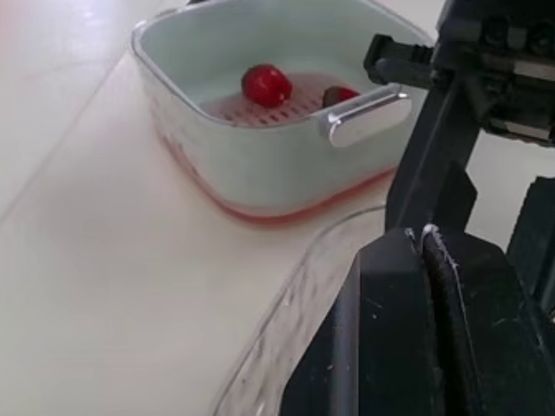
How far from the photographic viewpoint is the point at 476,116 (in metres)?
0.161

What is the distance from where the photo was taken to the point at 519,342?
62mm

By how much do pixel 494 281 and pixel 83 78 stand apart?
473 millimetres

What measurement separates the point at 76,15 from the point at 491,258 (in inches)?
22.51

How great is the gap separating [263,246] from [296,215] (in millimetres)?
29

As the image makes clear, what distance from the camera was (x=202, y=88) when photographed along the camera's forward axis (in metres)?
0.431

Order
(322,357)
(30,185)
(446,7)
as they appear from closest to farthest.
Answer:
(322,357) < (446,7) < (30,185)

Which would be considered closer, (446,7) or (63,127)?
(446,7)

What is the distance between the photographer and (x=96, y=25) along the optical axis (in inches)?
22.27

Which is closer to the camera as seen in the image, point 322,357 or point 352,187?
point 322,357

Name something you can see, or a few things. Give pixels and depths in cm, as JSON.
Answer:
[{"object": "cherry", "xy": [265, 83], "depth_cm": 41.7}, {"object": "white colander", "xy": [243, 157], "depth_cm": 32.1}]

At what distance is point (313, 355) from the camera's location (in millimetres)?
68

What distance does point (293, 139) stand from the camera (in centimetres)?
31.3

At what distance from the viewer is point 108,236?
36.9 centimetres

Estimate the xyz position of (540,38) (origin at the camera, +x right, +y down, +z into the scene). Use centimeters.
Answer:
(5.8, -3.7, 13.6)

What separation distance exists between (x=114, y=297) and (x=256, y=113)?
0.497 ft

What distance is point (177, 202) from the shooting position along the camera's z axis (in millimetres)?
385

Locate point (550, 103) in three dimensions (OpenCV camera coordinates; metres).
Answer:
(0.066, -0.025, 0.150)
